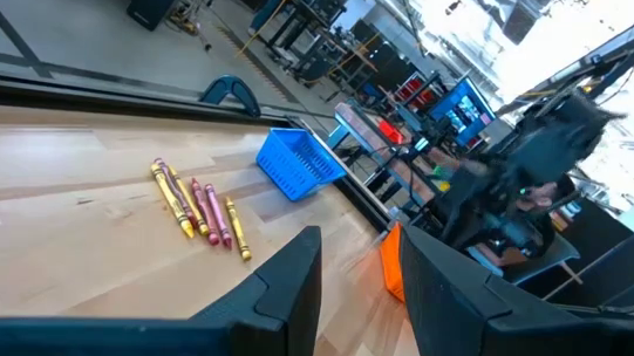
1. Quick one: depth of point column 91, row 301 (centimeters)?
24.7 centimeters.
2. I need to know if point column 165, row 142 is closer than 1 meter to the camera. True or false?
true
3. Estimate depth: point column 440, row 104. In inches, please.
Somewhere near 111.1 inches.
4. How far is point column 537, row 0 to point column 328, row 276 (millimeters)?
4144 millimeters
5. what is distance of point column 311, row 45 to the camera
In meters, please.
Roughly 4.636 meters from the viewpoint.
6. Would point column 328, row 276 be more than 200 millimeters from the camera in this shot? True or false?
true
